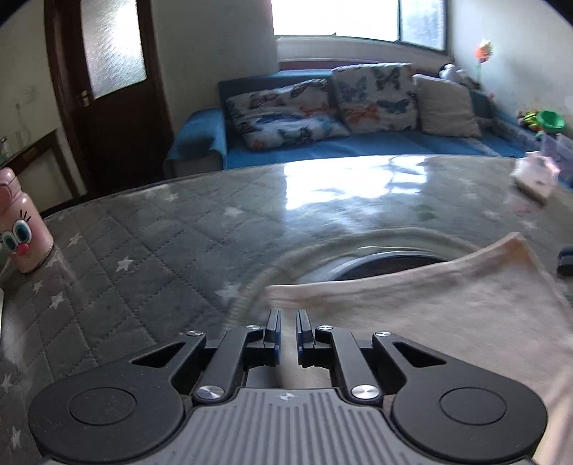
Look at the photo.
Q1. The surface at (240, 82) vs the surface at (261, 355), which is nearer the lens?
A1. surface at (261, 355)

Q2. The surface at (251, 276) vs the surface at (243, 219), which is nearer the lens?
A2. surface at (251, 276)

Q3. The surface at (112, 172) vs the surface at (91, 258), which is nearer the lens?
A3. surface at (91, 258)

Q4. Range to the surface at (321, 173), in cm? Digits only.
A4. 36.3

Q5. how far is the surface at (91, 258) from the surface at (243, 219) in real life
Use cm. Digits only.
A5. 19.8

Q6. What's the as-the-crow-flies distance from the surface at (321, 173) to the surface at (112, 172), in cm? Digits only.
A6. 202.6

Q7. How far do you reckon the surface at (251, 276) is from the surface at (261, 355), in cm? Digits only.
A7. 13.5

